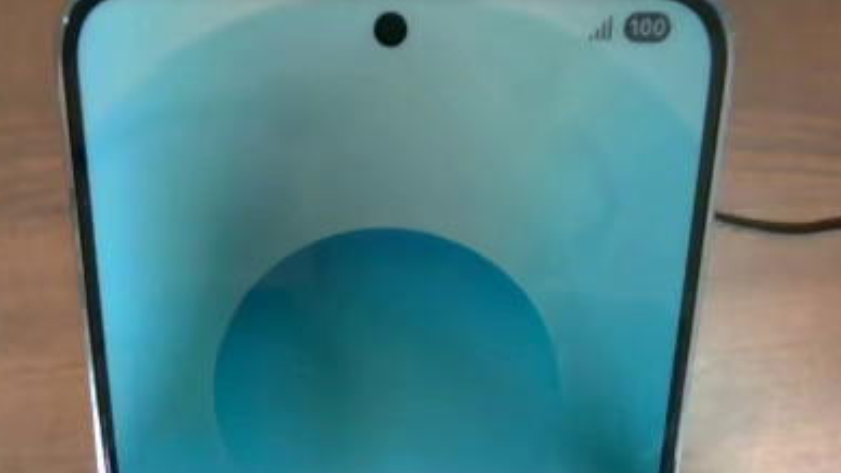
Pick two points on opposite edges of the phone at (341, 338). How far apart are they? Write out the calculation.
Actual size ≈ 6.9 cm
Edges: (89, 338), (690, 338)
Apparent size = 690 − 89 = 601 px
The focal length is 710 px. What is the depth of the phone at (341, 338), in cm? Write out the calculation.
Distance = focal length × actual size / apparent size = 710 × 6.9 / 601 = 8.2 cm
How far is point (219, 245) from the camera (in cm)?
7.9
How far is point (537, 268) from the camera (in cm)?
7.9
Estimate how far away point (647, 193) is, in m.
0.076
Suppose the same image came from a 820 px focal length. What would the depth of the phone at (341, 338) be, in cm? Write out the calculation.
Distance = focal length × actual size / apparent size = 820 × 6.9 / 601 = 9.4 cm
